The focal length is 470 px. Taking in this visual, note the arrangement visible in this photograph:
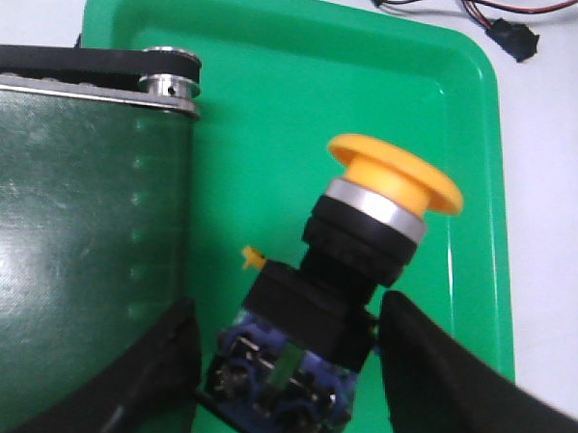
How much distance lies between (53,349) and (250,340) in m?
0.11

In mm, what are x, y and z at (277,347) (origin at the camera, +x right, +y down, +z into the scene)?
(-3, 29, 106)

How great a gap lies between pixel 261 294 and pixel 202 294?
0.539 ft

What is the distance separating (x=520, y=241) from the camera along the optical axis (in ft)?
1.17

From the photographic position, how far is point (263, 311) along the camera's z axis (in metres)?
0.11

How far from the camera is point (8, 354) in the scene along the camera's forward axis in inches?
6.87

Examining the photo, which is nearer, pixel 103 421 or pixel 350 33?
pixel 103 421

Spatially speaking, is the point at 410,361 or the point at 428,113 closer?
the point at 410,361

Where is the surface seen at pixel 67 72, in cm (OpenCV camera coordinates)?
(-9.4, -6.1, 20.0)

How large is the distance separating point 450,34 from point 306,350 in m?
0.29

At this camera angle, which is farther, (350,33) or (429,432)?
(350,33)

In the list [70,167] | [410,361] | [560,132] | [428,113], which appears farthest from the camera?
[560,132]

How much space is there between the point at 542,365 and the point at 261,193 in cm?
24.0

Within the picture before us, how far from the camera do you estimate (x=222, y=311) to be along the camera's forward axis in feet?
0.89

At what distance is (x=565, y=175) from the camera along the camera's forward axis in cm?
38.2

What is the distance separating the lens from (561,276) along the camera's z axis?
1.202 feet

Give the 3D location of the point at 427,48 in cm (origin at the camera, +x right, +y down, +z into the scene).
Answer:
(9.4, -11.3, 32.0)

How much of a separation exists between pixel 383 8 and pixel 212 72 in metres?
0.14

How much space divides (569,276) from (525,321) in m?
0.06

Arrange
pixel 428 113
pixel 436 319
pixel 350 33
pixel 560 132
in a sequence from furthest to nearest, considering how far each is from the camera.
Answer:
pixel 560 132, pixel 428 113, pixel 436 319, pixel 350 33

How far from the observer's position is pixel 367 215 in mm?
108

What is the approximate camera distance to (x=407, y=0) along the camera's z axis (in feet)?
1.10

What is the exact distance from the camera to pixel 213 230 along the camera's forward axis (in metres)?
0.28
